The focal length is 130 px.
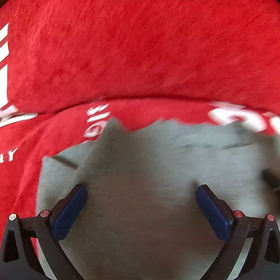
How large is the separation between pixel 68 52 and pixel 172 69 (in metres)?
0.140

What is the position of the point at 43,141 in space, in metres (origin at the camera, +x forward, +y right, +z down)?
(0.192, -0.171, 0.000)

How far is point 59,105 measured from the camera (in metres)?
0.213

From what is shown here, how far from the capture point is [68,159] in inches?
5.53

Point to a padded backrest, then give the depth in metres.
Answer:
[140, 54], 0.138 metres

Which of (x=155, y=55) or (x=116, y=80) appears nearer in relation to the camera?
(x=155, y=55)

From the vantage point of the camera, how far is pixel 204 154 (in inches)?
5.75

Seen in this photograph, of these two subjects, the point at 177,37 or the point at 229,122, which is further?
the point at 229,122

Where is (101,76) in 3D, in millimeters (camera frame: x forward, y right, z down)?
(164, -54, -89)

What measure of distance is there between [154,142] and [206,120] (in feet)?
0.330

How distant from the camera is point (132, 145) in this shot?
0.510 feet

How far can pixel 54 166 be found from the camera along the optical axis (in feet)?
0.433

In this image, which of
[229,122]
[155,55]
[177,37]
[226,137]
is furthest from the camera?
[229,122]

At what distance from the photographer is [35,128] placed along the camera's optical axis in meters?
0.224

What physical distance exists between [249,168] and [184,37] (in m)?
0.181

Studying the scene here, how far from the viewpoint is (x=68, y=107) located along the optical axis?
0.732ft

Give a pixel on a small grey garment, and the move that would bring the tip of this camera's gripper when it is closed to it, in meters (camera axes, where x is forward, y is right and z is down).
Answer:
(151, 164), offset (0.014, 0.011, -0.016)

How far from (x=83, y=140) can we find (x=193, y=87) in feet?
0.589

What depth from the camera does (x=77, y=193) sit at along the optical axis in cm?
9.4
